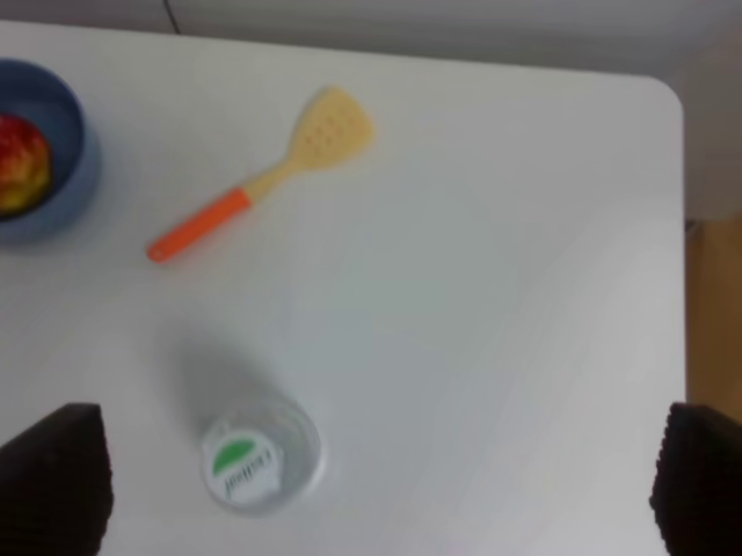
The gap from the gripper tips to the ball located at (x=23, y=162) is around 16.4 inches.
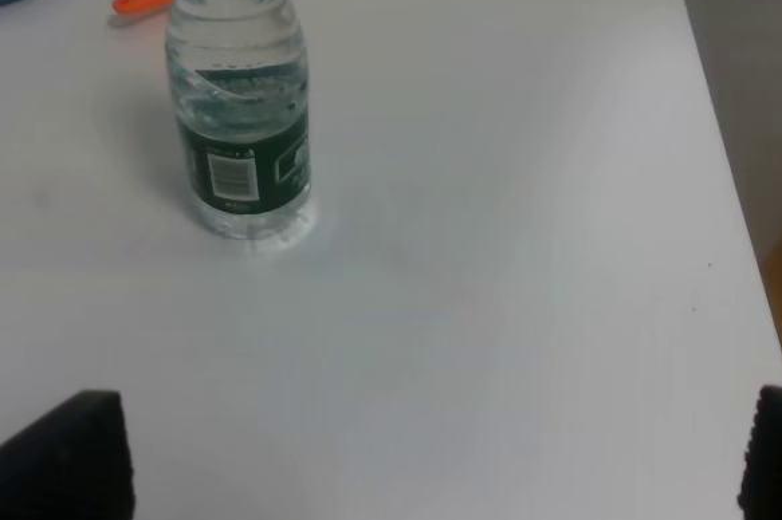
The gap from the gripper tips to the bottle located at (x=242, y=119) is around 10.1 inches.
